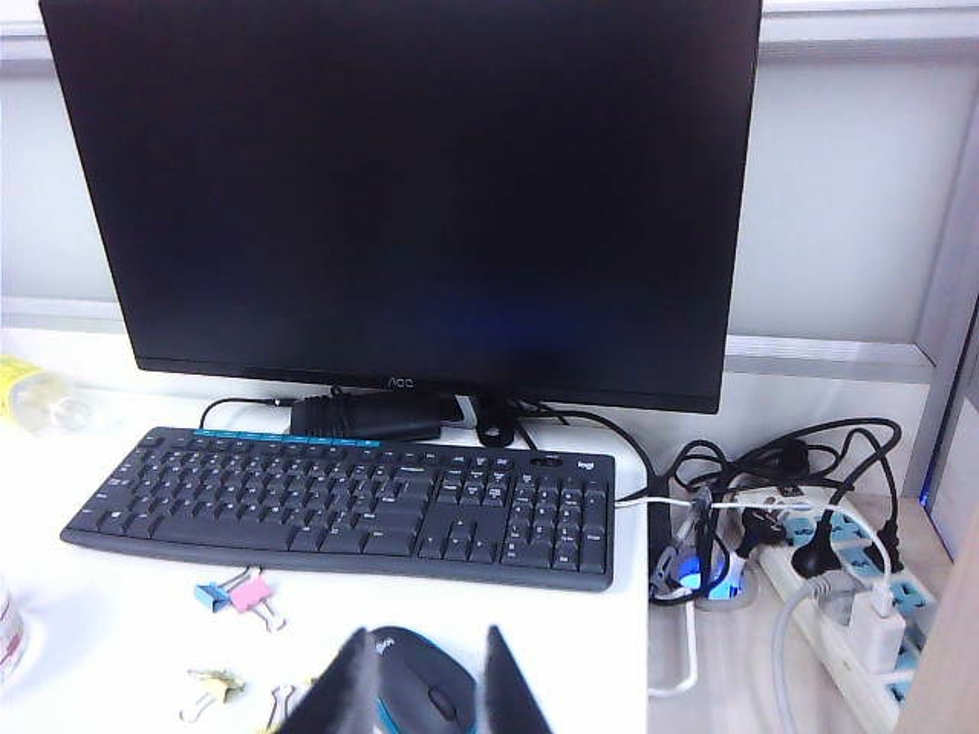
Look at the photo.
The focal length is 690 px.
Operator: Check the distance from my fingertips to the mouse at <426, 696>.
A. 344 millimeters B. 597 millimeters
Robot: A. 344 millimeters
